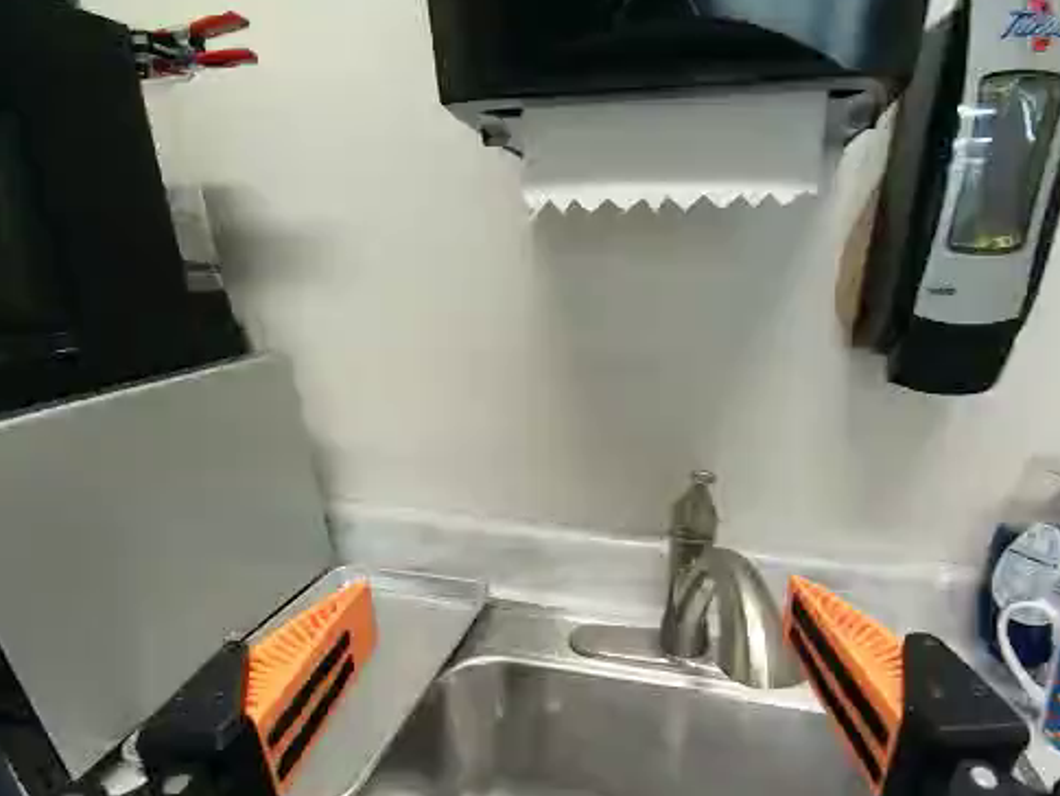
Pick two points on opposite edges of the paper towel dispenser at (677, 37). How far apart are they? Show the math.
Actual span ≈ 28.4 cm
Edges: (433, 37), (919, 37)
Span in the image = 919 - 433 = 486 px
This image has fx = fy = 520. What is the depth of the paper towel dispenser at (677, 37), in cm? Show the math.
Distance from the camera = focal length × actual span / span in the image = 520 × 28.4 / 486 = 30.4 cm
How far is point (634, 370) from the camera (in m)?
0.593
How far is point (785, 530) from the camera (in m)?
0.623
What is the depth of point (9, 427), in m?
0.357
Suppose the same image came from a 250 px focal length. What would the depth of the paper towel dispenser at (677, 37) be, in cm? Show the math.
Distance from the camera = focal length × actual span / span in the image = 250 × 28.4 / 486 = 14.6 cm
